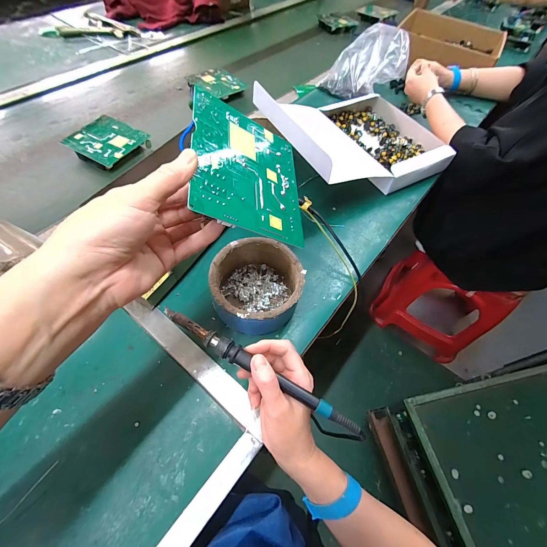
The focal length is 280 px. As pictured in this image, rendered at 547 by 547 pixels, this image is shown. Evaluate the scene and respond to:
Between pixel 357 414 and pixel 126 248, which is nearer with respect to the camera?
pixel 126 248

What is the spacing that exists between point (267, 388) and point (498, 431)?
2.674 feet

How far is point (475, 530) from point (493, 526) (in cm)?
4.6

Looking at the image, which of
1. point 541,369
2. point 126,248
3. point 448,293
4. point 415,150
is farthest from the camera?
point 448,293

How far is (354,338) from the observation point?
57.45 inches

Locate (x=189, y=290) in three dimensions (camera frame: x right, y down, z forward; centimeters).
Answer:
(-12.6, 2.5, 42.4)

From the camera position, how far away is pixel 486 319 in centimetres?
94.6

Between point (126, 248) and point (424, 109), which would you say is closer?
point (126, 248)

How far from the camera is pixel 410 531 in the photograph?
30.0 cm

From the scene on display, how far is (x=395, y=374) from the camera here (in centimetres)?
114.5

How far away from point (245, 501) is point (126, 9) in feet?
4.599

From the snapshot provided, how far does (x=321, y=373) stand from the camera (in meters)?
1.506

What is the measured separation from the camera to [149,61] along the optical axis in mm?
796

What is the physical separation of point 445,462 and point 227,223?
83.3 cm

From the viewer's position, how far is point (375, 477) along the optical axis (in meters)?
0.958

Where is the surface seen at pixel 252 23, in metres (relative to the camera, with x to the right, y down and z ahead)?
(-0.079, -0.913, 1.032)

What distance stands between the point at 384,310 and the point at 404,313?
0.342 ft

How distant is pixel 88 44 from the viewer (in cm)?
84.5

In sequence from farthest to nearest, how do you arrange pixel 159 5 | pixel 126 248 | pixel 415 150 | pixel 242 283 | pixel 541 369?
pixel 159 5 → pixel 541 369 → pixel 415 150 → pixel 242 283 → pixel 126 248

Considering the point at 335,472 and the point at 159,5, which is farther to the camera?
the point at 159,5

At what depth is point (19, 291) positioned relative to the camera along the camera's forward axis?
14.6cm

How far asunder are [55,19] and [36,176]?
2.541 ft

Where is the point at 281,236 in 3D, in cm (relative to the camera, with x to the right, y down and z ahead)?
(0.7, -3.3, 25.0)
